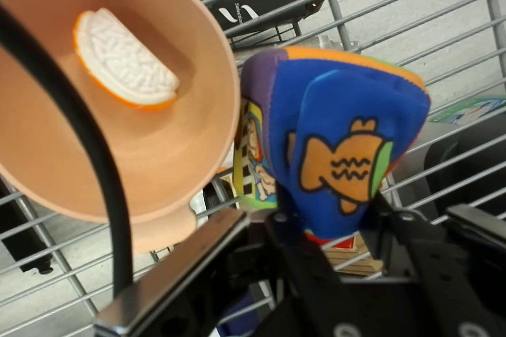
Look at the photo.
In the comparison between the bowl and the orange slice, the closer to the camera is the orange slice.
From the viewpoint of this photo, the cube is 12.8 centimeters away.
